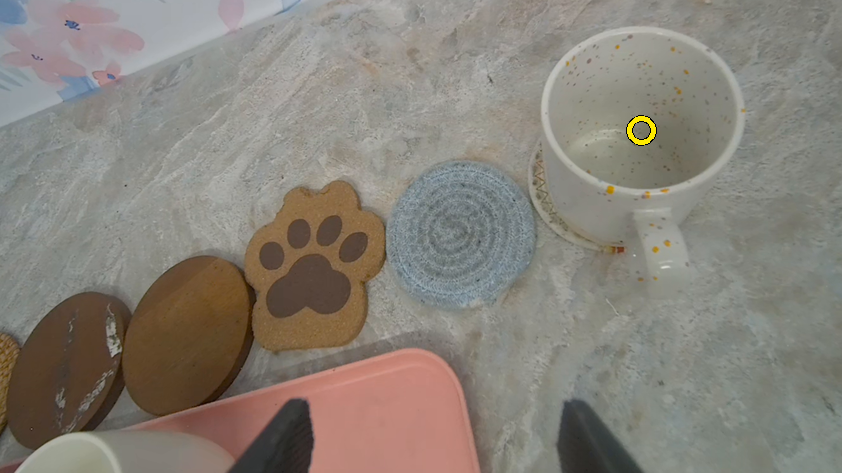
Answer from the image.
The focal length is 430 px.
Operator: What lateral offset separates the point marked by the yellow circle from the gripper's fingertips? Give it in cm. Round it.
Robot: Right 14 cm
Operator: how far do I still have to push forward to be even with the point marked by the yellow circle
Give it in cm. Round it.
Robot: 21 cm
